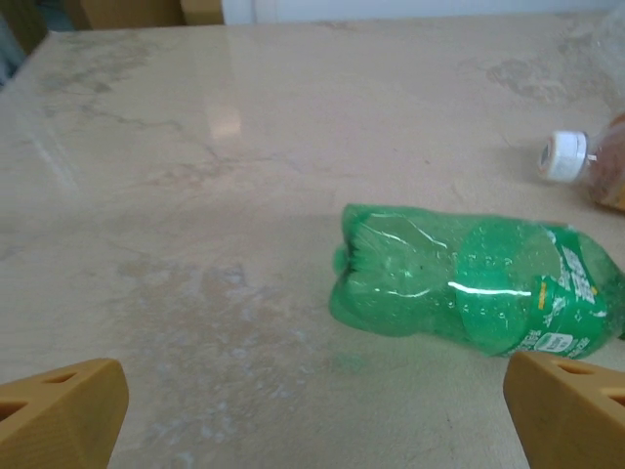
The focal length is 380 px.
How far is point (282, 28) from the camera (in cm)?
42.7
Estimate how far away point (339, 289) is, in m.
0.159
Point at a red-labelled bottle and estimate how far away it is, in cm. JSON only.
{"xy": [589, 161], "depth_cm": 22.2}
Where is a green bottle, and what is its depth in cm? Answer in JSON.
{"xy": [500, 285], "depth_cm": 14.5}
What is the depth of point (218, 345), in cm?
18.6
